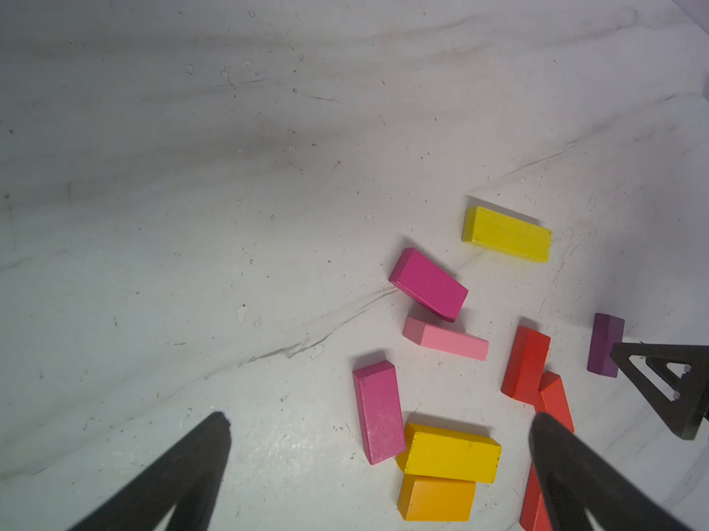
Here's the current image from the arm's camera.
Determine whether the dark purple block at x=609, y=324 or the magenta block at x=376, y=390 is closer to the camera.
The magenta block
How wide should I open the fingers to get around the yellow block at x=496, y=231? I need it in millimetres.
~30mm
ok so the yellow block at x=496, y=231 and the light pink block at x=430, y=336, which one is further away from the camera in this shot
The yellow block
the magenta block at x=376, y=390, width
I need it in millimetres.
~30mm
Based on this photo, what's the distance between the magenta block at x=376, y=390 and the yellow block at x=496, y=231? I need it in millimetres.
~153mm
